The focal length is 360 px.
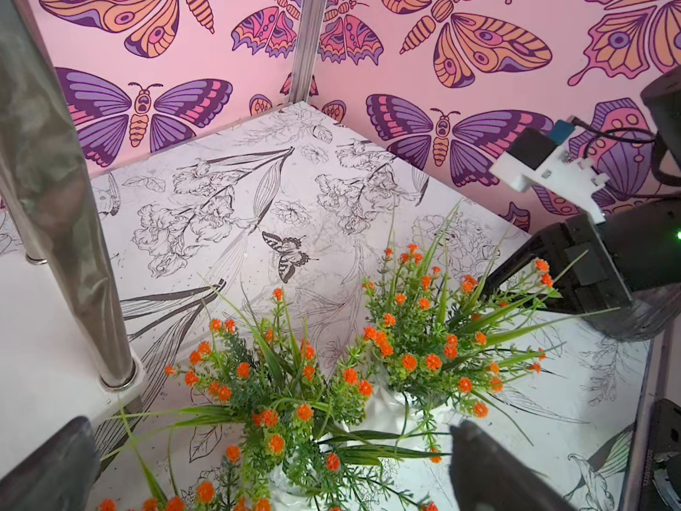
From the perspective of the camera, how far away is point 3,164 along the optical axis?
5.31 inches

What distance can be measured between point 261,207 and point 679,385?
570 millimetres

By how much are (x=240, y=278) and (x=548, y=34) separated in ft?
1.777

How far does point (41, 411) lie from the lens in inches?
9.40

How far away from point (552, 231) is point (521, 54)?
1.257ft

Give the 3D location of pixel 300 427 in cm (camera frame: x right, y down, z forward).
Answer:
(-2.4, 8.8, 20.0)

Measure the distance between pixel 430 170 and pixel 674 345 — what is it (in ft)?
1.363

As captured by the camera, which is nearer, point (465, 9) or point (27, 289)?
point (27, 289)

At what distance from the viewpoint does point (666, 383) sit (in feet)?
1.719

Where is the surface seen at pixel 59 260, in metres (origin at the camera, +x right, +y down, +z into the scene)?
(-0.156, 0.003, 0.174)

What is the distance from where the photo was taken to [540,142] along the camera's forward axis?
0.339 m

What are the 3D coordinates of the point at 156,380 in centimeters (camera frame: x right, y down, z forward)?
(-18.6, 11.8, 34.0)

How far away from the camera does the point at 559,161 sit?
1.113ft

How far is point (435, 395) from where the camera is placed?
0.272m

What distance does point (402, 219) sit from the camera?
61.5 cm

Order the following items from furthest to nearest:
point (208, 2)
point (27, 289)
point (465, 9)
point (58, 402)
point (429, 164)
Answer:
point (429, 164)
point (465, 9)
point (208, 2)
point (27, 289)
point (58, 402)

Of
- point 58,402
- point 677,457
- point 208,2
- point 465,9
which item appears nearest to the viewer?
point 58,402

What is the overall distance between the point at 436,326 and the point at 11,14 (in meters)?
0.284

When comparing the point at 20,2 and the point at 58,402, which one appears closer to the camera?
the point at 20,2

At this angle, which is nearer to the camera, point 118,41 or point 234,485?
point 234,485

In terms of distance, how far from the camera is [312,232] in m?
0.541

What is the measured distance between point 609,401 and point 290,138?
1.945 feet

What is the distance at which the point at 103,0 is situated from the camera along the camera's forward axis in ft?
1.351
